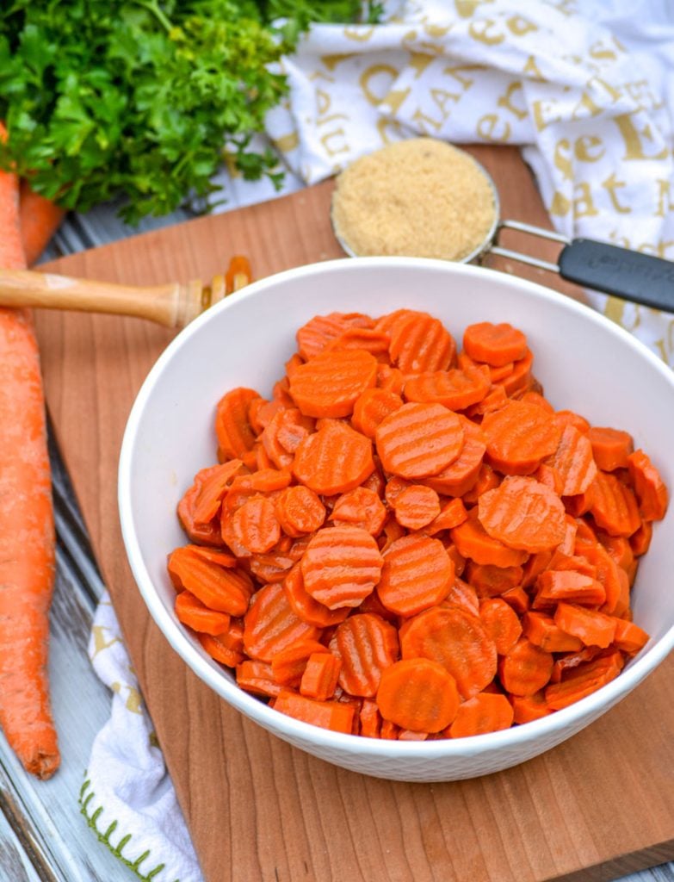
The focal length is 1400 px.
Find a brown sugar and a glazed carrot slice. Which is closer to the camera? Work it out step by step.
Brown sugar: at (413, 201), depth ≈ 58.6 cm
Glazed carrot slice: at (453, 646), depth ≈ 43.0 cm
Comparison: 43.0 < 58.6
Closer to the camera: glazed carrot slice
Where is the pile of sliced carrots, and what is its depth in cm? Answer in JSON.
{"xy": [415, 536], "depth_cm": 44.5}
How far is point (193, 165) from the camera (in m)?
0.61
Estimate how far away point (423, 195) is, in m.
0.59
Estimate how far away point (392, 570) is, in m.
0.44
